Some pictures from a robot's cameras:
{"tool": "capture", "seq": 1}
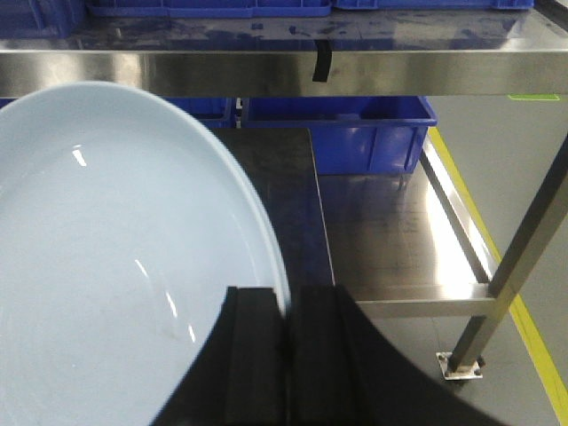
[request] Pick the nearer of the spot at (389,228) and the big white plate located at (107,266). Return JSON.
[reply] {"answer": "big white plate located at (107,266)"}
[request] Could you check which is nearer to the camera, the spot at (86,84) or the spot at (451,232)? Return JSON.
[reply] {"answer": "spot at (86,84)"}
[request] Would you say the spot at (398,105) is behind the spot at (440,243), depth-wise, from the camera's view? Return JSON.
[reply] {"answer": true}
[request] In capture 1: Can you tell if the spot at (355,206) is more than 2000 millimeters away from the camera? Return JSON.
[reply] {"answer": false}
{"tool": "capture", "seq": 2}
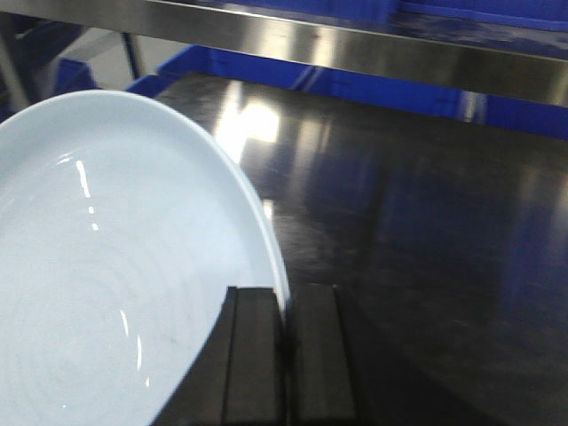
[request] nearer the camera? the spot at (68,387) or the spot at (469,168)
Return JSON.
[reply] {"answer": "spot at (68,387)"}
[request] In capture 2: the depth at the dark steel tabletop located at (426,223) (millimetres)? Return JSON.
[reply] {"answer_mm": 465}
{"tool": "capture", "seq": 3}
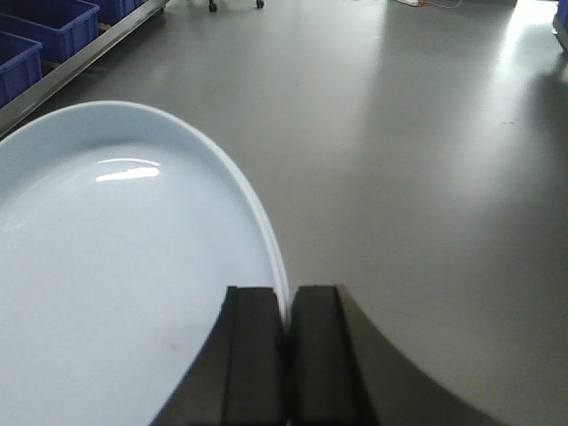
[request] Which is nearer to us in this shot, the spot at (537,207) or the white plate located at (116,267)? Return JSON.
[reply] {"answer": "white plate located at (116,267)"}
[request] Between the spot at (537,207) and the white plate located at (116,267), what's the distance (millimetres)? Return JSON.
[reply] {"answer_mm": 1657}
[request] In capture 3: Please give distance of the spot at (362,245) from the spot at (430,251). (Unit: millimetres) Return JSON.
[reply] {"answer_mm": 212}
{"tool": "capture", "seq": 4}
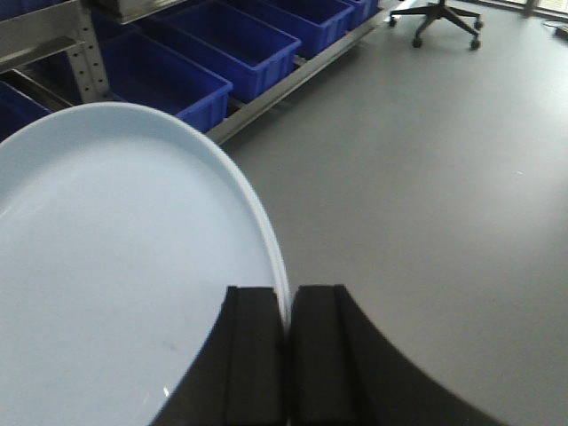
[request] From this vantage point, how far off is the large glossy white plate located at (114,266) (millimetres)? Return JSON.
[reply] {"answer_mm": 169}
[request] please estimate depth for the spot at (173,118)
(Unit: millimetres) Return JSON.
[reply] {"answer_mm": 166}
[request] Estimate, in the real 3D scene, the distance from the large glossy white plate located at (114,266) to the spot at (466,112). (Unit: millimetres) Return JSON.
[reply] {"answer_mm": 2208}
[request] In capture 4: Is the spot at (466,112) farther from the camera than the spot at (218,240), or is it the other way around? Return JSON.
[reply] {"answer": "spot at (466,112)"}
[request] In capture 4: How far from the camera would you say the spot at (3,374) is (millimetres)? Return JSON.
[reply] {"answer_mm": 165}
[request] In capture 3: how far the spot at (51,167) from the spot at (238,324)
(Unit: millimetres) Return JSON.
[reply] {"answer_mm": 127}
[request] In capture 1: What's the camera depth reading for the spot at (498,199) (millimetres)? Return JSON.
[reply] {"answer_mm": 1738}
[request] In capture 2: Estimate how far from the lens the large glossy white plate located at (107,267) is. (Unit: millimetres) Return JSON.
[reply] {"answer_mm": 179}
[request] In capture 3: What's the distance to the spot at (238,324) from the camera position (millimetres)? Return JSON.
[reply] {"answer_mm": 95}
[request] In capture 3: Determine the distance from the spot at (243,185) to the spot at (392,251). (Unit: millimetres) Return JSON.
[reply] {"answer_mm": 1290}
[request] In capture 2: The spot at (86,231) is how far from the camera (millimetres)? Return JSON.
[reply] {"answer_mm": 185}
